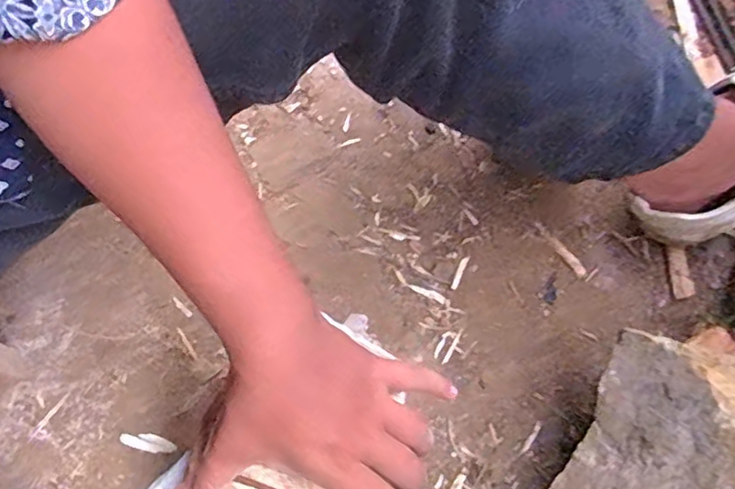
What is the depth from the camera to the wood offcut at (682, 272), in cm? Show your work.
Edge pixels: (674, 246), (685, 299)
True span parallel to the image plane ≈ 5.2 cm
Span in pixels = √((685 - 674)² + (299 - 246)²) = 54 px
Focal length ≈ 610 px
Depth = focal length · true span / span in pixels = 610 · 5.2 / 54 = 58.7 cm
